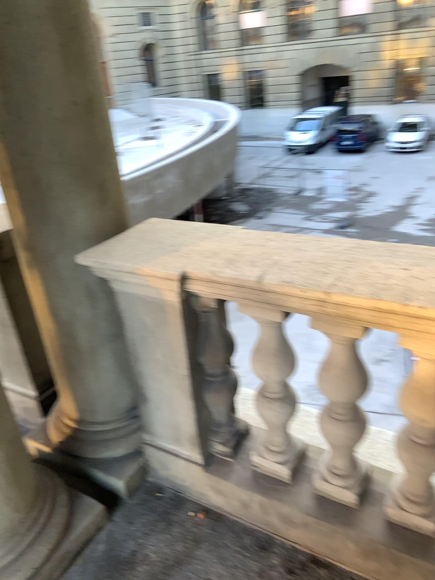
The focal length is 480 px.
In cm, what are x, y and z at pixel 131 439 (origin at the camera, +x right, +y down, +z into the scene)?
(-34, 63, 195)

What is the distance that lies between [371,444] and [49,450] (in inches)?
51.8

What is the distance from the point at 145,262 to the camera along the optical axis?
4.58 feet

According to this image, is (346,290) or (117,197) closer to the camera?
(346,290)

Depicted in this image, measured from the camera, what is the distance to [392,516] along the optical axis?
1.43m

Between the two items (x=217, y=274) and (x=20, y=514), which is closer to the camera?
(x=217, y=274)

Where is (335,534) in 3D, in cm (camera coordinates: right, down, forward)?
(38, 79, 152)

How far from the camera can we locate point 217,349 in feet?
5.28

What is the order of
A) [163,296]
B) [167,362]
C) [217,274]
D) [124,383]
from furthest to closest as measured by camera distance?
[124,383] > [167,362] > [163,296] > [217,274]

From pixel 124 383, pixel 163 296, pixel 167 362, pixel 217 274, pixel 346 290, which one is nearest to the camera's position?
pixel 346 290

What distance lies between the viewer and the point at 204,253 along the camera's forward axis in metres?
1.39

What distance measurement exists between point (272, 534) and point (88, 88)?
1.62m

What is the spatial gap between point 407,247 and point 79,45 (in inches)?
44.7

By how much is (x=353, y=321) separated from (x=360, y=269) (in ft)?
0.45

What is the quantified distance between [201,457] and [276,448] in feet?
0.94

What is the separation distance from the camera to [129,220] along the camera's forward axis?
216cm

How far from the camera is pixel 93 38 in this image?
1.51m

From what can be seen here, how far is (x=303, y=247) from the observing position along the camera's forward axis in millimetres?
1351

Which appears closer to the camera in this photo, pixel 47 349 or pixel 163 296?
pixel 163 296

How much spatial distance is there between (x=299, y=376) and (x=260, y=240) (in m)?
0.65

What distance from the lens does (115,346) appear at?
1.84 metres

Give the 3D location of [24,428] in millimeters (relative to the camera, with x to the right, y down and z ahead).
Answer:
(-875, 660, 2197)

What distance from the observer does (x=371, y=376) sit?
4.39ft
